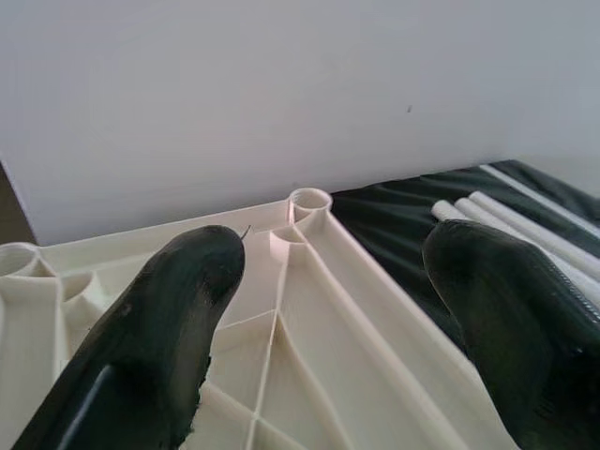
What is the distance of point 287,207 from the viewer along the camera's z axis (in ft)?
1.60

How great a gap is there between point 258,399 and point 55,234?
0.27 meters

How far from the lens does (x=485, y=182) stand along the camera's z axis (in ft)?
2.08

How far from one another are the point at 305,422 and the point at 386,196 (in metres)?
0.37

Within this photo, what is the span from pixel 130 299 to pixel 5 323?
34.2 centimetres

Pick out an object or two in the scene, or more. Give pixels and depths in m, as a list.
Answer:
- corner socket [309,202]: 0.506 m

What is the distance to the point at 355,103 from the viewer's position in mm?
471

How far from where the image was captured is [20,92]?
0.31 metres

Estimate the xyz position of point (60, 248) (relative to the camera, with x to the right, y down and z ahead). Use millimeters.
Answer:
(-249, 26, 388)

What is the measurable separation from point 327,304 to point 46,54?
32.3cm

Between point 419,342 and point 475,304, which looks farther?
point 419,342

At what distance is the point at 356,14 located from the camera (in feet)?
1.35

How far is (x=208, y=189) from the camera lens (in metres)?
0.43

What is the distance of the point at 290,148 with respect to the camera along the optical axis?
0.46 meters

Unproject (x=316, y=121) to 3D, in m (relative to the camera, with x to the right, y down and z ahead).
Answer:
(0.016, -0.123, 0.457)

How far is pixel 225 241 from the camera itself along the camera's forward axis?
3.54 inches

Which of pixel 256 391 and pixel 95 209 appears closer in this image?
pixel 256 391
